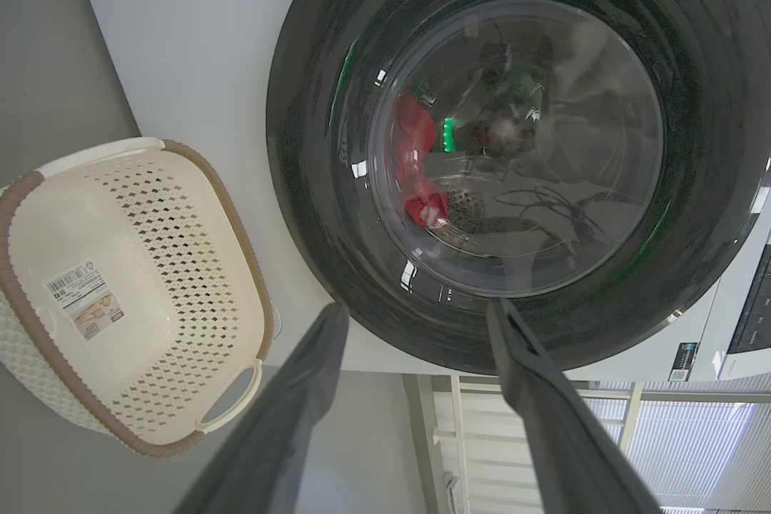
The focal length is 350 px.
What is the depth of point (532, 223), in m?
0.395
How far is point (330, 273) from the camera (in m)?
0.374
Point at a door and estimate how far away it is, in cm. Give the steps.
Location: (314, 142)
Endpoints: (275, 187), (759, 187)
Apparent size = 759 - 275 = 484 px
True size ≈ 43.4 cm
Depth = focal length * true size / apparent size = 350 * 43.4 / 484 = 31.4 cm
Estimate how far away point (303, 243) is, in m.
0.366
